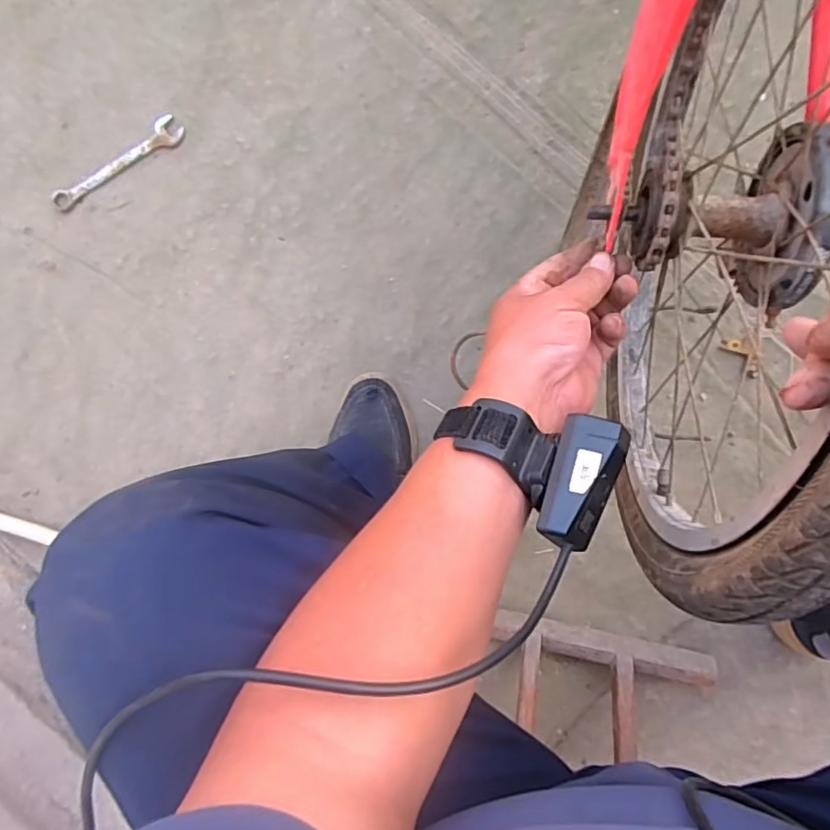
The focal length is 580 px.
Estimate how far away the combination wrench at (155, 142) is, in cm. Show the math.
Edge pixels: (57, 210), (179, 124)
Real size across the line of sight ~ 18.1 cm
Size in pixels = sqrt((179 - 57)**2 + (210 - 124)**2) = 149 px
Depth = focal length * real size / size in pixels = 580 * 18.1 / 149 = 70.5 cm
